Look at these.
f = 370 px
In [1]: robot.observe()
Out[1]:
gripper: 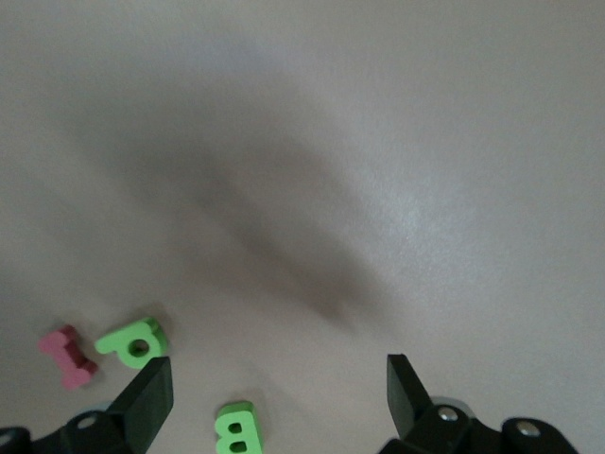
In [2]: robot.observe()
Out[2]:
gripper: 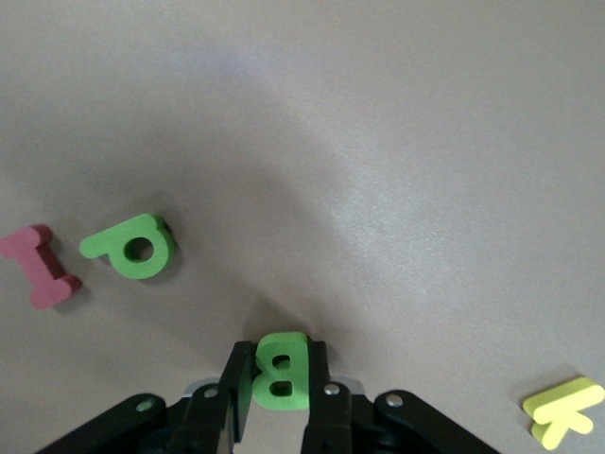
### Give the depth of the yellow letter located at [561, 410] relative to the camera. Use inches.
6.4 in from the camera.

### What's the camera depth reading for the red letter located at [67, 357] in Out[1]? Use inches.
About 7.6 in.

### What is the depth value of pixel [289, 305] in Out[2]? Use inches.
Its depth is about 6.2 in.

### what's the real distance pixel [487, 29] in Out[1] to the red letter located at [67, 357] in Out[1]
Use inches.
I get 10.6 in.

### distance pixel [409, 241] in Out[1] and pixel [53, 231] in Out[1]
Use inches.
The distance is about 7.3 in.

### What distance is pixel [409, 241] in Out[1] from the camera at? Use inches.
Approximately 7.4 in.

